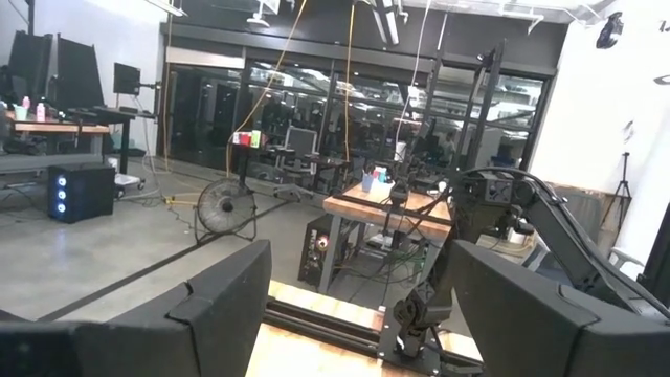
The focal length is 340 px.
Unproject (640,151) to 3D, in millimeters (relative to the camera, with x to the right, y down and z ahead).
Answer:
(3379, -451, 3735)

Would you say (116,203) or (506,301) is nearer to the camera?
(506,301)

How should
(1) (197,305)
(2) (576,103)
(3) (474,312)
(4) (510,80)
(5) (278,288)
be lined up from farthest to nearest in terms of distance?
(4) (510,80) → (2) (576,103) → (5) (278,288) → (3) (474,312) → (1) (197,305)

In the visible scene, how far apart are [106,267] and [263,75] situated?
3369 mm

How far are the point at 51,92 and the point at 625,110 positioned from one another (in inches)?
236.33

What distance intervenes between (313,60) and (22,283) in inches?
156.72

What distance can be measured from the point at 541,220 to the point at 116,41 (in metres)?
5.259

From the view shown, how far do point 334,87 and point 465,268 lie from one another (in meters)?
4.935

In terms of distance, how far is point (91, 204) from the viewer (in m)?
3.175

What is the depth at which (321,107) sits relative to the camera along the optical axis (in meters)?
4.857

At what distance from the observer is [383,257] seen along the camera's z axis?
2955 millimetres

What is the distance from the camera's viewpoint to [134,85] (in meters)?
3.714

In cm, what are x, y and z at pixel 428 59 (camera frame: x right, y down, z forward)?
(124.2, -179.7, 457.6)

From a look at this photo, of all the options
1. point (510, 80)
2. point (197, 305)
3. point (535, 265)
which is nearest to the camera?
point (197, 305)

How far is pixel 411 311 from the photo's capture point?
66.6cm

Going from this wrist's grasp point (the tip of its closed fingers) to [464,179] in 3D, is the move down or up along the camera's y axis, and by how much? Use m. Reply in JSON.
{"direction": "up", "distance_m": 0.039}

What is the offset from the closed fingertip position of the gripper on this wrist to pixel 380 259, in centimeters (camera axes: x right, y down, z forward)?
(36.2, 55.7, 279.4)

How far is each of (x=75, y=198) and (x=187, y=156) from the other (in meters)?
2.235

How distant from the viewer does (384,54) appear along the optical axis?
15.210ft

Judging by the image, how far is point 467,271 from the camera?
9.7cm

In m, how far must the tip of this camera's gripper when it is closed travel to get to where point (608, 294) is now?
0.411

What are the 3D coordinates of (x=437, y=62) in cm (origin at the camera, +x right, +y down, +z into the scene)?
(133.7, -173.1, 451.3)

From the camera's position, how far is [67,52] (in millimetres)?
3309

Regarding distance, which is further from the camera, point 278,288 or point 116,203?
point 116,203

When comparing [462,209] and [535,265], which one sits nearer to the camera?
[462,209]

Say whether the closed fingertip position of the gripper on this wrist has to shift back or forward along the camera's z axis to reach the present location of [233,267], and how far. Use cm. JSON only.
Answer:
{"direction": "back", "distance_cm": 2.8}

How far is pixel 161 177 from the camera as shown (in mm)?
4755
